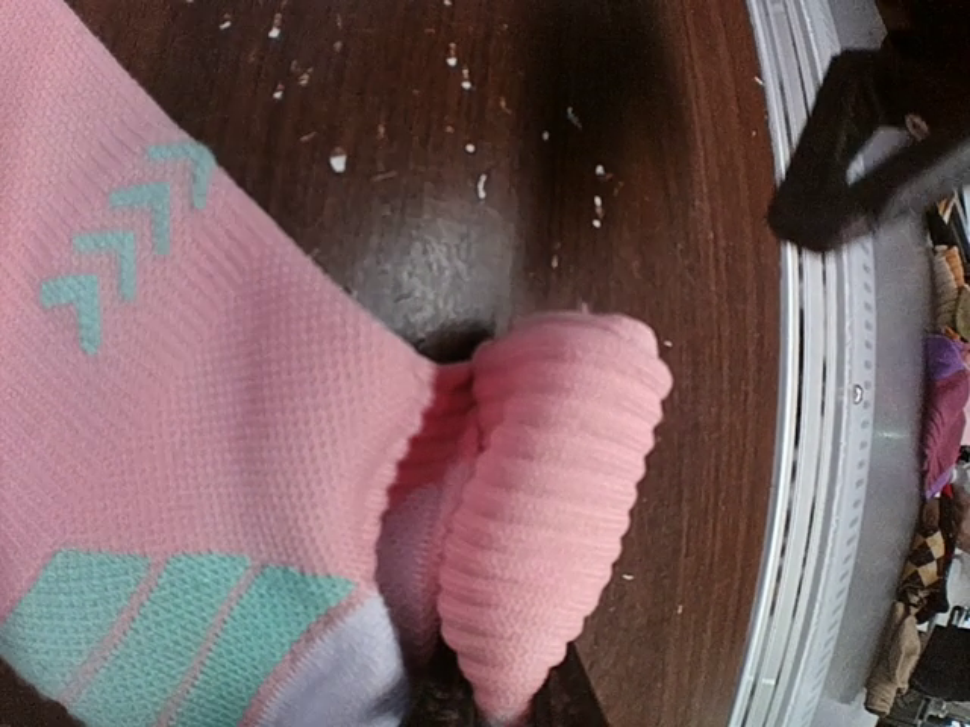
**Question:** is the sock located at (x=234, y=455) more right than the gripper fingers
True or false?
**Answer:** False.

